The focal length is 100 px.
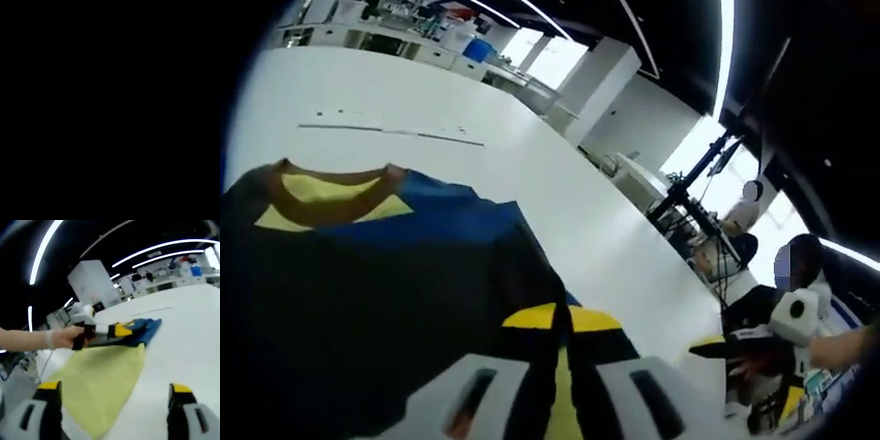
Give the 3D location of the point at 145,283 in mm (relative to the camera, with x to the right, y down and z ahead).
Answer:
(924, -1247, 2223)

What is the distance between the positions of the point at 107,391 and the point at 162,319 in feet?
1.045

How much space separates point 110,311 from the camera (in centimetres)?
107.8

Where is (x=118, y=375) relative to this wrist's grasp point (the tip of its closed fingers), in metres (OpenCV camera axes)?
(0.003, 0.036, 0.078)

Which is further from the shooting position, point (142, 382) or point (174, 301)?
point (174, 301)

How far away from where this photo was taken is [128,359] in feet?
0.760

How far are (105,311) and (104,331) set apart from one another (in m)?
1.115

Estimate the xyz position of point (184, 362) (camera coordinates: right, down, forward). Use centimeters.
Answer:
(14.5, 6.0, 13.6)

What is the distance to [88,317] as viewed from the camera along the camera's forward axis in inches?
10.81

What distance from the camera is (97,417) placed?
0.386ft

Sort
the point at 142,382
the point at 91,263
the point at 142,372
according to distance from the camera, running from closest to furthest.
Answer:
the point at 142,382
the point at 142,372
the point at 91,263

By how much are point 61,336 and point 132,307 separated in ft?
2.120

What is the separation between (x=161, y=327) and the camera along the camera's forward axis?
289 mm

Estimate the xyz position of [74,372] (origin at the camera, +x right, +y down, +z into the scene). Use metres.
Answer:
(-0.121, 0.144, 0.289)

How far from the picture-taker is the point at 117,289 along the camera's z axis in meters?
2.672

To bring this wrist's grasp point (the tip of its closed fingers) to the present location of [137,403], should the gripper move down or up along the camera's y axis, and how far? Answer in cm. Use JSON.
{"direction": "down", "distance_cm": 5.4}

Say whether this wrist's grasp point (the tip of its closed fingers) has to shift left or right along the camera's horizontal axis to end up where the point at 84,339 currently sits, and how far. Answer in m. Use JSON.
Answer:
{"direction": "left", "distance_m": 0.090}

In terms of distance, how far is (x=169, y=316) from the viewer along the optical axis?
0.334 m

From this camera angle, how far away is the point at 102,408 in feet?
0.442

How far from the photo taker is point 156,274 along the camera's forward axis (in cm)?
453.2

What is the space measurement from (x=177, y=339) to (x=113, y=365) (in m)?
0.182

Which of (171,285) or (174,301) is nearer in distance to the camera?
(174,301)

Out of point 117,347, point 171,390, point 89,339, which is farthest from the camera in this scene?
point 117,347

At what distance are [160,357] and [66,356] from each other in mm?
464

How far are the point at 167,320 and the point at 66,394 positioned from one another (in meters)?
0.412

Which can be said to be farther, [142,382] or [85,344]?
[85,344]

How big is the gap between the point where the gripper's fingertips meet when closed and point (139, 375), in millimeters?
73
